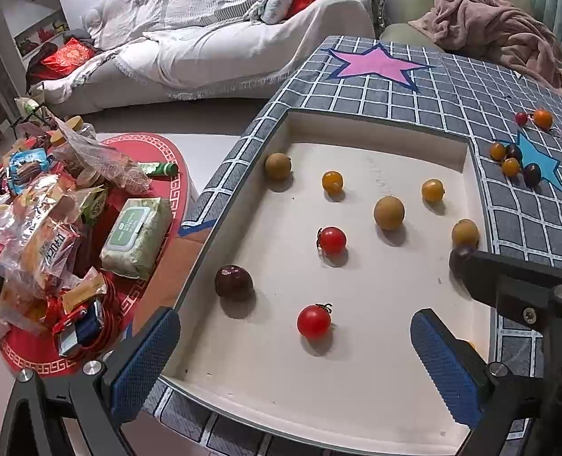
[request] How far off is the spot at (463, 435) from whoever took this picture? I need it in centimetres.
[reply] 11.6 cm
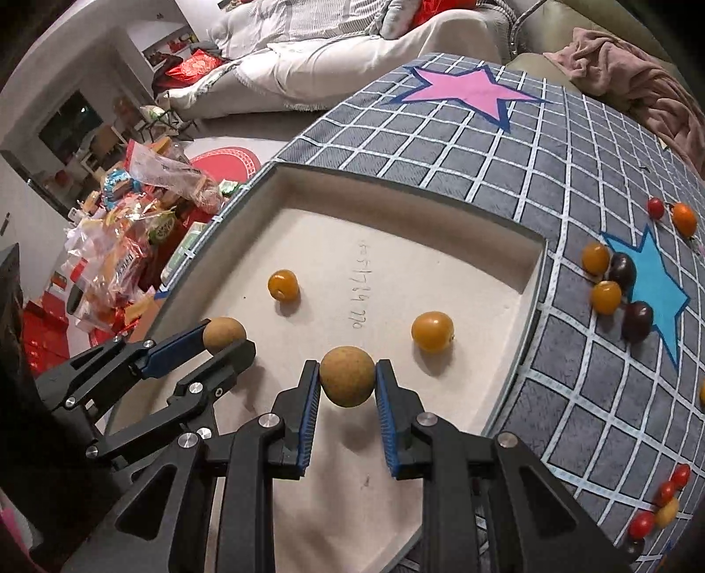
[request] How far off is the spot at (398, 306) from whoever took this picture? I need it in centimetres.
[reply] 15.7 cm
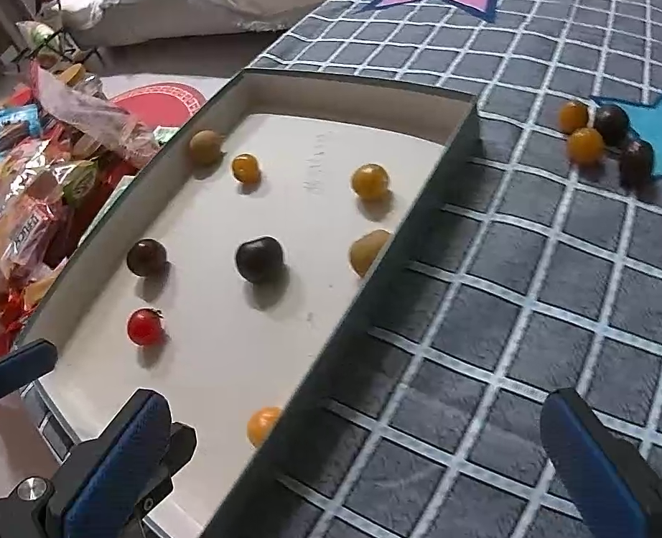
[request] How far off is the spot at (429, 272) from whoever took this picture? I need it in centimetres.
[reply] 22.7 cm
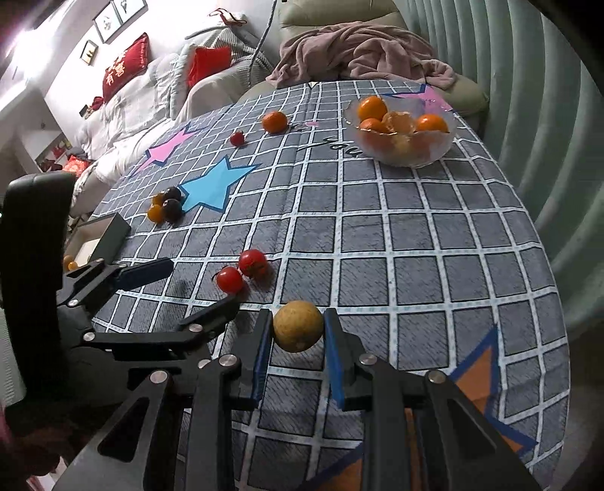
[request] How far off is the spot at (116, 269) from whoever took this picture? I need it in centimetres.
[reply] 14.1 cm
